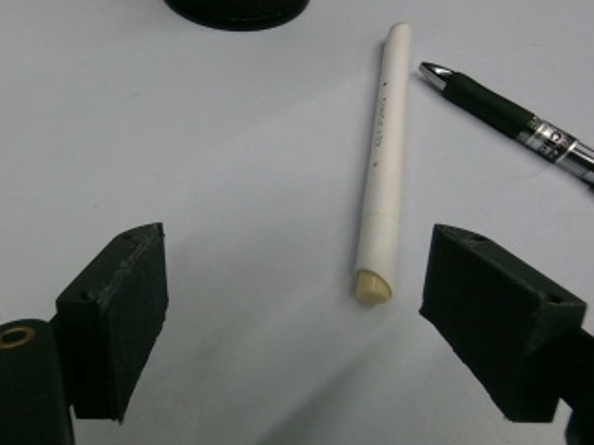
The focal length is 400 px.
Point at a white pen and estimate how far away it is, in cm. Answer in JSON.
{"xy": [377, 245], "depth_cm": 13.7}
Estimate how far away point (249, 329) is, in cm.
12.9
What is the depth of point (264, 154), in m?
0.163
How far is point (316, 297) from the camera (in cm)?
13.6
